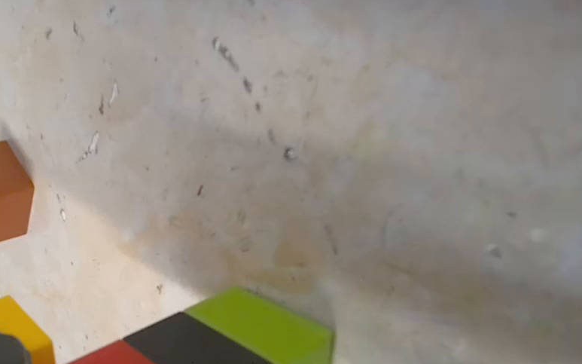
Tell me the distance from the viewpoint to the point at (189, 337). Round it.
about 11 cm
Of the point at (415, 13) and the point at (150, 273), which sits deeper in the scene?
the point at (150, 273)
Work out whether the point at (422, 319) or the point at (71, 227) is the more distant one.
the point at (71, 227)
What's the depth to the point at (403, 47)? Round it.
about 10 cm
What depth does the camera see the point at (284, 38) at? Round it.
about 12 cm
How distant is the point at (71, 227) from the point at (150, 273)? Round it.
about 5 cm
